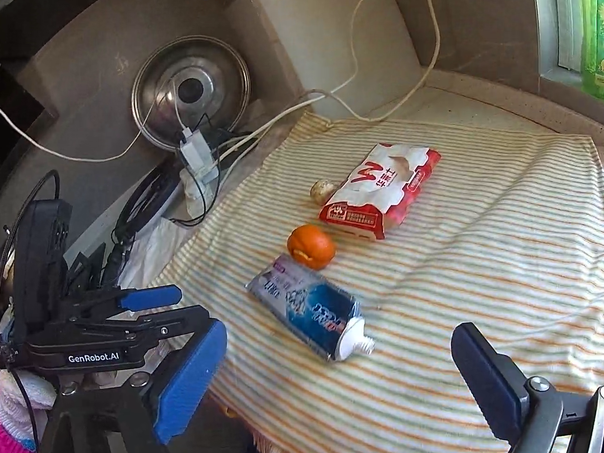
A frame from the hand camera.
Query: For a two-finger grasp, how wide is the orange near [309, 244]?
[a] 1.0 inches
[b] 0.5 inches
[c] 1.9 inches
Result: [c] 1.9 inches
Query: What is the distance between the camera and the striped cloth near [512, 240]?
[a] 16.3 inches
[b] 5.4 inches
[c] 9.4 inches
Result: [c] 9.4 inches
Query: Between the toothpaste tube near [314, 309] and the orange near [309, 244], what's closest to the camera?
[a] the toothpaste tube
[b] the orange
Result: [a] the toothpaste tube
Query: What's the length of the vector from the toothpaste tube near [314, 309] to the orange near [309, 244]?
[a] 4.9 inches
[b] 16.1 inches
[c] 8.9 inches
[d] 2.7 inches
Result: [d] 2.7 inches
